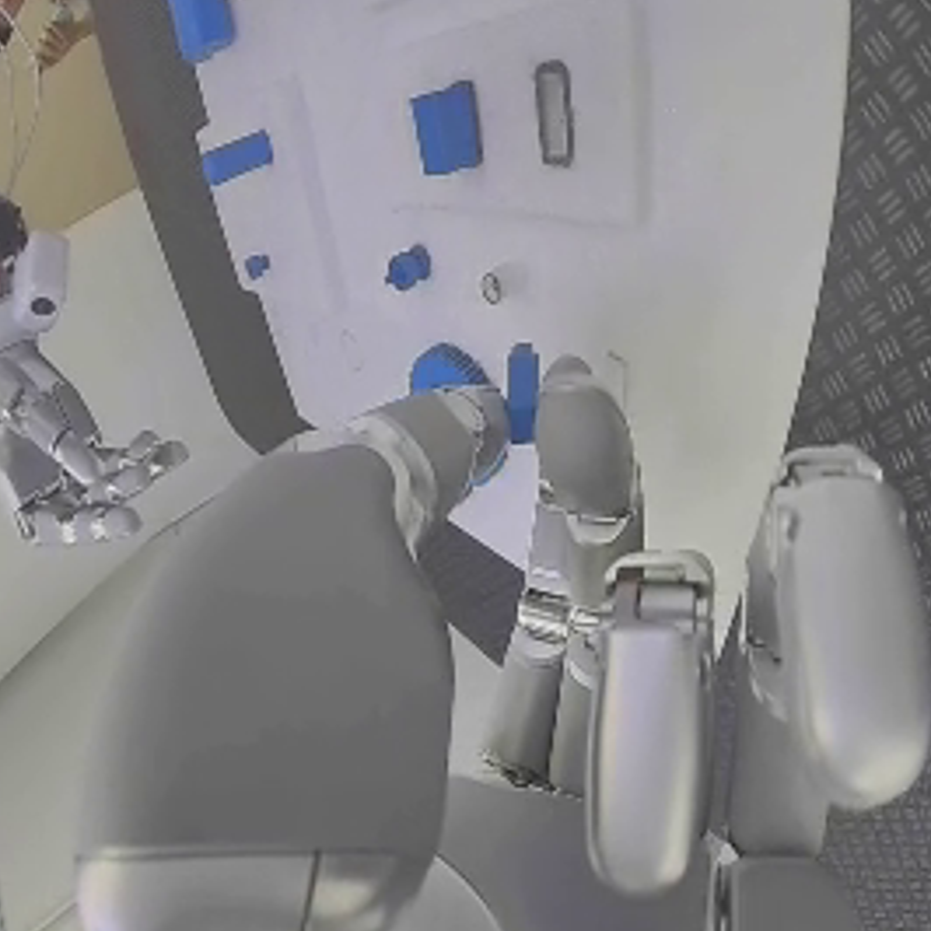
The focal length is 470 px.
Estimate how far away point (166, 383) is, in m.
1.388
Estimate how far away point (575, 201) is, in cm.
12.7
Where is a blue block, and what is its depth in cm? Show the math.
Pixel: (446, 124)
Edge pixels: (441, 88), (455, 171)
Span in the image = sqrt((455 - 441)^2 + (171 - 88)^2) = 84 px
True span: about 2.2 cm
Distance = focal length * true span / span in the image = 470 * 2.2 / 84 = 12.3 cm
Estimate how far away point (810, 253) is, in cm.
9.0
